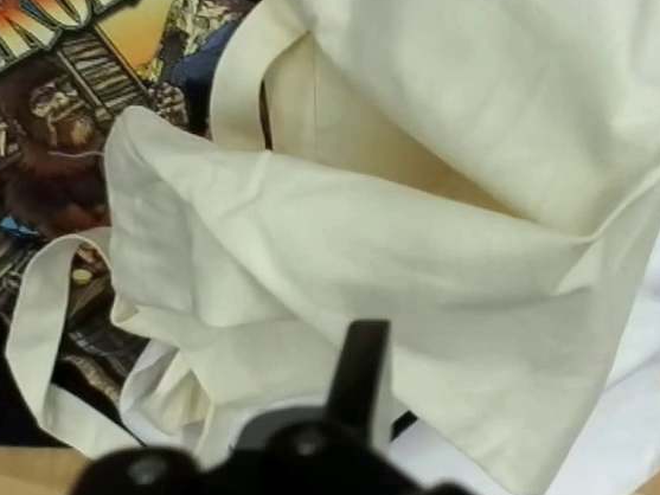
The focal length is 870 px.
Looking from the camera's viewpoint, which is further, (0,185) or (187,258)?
(0,185)

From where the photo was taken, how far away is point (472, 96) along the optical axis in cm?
32.6

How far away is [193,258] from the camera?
1.134 feet

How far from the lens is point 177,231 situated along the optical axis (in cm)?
35.7

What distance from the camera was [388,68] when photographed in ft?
1.163

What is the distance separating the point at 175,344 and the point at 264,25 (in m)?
0.157

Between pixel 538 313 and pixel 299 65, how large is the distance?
0.657ft

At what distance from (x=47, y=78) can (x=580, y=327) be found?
0.959ft

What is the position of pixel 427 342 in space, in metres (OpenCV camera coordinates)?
(0.036, 0.035, 0.316)

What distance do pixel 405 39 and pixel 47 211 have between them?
213mm

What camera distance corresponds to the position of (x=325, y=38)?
15.30 inches

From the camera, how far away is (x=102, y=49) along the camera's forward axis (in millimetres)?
455

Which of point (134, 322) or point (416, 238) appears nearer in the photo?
point (416, 238)

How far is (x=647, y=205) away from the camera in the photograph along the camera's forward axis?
28.7 cm

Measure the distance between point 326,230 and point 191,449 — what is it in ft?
0.736

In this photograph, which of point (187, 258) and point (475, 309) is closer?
point (475, 309)

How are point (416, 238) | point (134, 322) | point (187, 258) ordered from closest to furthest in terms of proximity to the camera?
point (416, 238) < point (187, 258) < point (134, 322)

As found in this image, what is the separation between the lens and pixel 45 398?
1.663 ft

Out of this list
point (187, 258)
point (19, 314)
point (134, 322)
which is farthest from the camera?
point (19, 314)

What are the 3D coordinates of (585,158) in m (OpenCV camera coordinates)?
(0.090, -0.032, 0.298)

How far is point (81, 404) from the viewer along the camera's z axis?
20.23 inches

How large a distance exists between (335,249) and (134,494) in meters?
0.197

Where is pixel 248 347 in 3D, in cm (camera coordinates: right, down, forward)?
(-3.7, 4.7, 42.0)
